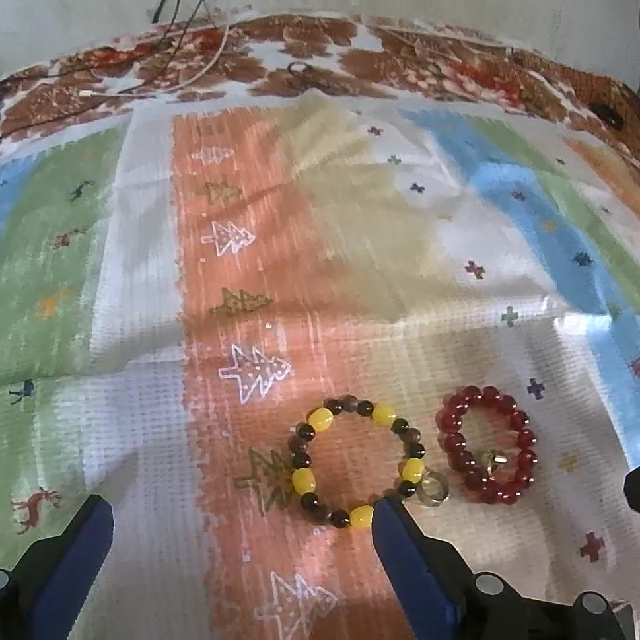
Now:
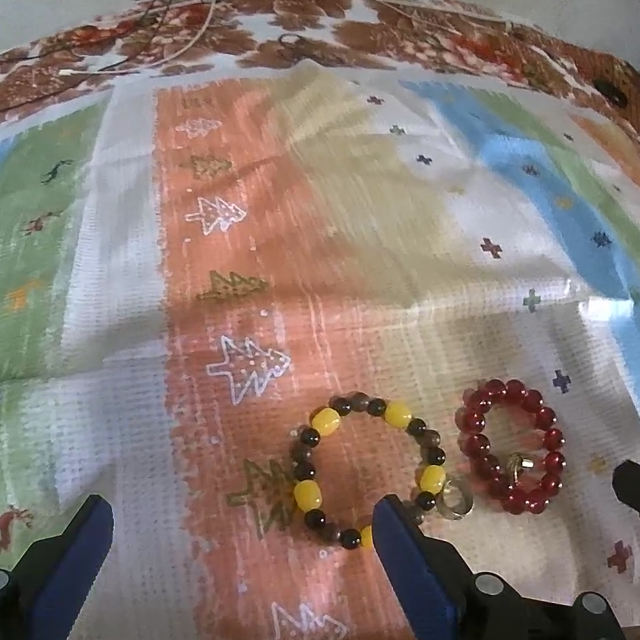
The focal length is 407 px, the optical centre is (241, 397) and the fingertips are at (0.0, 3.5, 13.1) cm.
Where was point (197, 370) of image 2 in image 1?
[210, 373]
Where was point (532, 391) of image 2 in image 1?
[506, 397]
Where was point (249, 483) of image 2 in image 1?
[253, 470]
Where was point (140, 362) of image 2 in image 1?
[161, 365]
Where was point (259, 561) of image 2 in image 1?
[260, 535]
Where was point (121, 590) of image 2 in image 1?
[139, 559]
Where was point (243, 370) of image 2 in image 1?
[250, 374]
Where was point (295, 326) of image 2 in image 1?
[295, 337]
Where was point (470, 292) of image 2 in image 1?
[452, 309]
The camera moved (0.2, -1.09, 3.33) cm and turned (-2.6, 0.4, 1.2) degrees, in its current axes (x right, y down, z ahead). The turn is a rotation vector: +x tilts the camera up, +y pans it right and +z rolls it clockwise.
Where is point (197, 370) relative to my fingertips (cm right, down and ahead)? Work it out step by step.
In image 1: (210, 373)
Lens distortion: small
Corrected for the turn = (210, 373) rotated by (2.6, -0.4, -1.2) degrees = (206, 355)
Parallax in y = 355 - 370 = -15 px
Pixels from centre = 355 - 397 = -42 px
Depth = (focal length * move down - pixels from centre * move ahead) / parallax = (407 * (-1.09) - (-42) * 3.33) / (-15) = (-443.63 - (-139.86)) / (-15) = -303.77 / (-15) = 20.3 cm
Right of the camera = (x - centre x) * depth / focal length = (197 - 241) * 20.3 / 407 = -2.2 cm
Down from the camera = (y - centre y) * depth / focal length = (370 - 397) * 20.3 / 407 = -1.3 cm
Offset = (right, down, depth) - fingertips = (-2.2, -1.3, 20.3) - (0.0, 3.5, 13.1) = (-2.2, -4.8, 7.2) cm
If I closed now, would that point be between the fingertips? no
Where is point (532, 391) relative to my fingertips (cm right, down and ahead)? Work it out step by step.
In image 1: (506, 397)
Lens distortion: too large to triangulate
Estimated depth: about 19.0 cm
Right of the camera: about 16.7 cm
Down from the camera: about -0.3 cm
Offset = (right, down, depth) - fingertips = (16.7, -0.3, 19.0) - (0.0, 3.5, 13.1) = (16.7, -3.8, 5.9) cm
If I closed now, would that point be between the fingertips? no
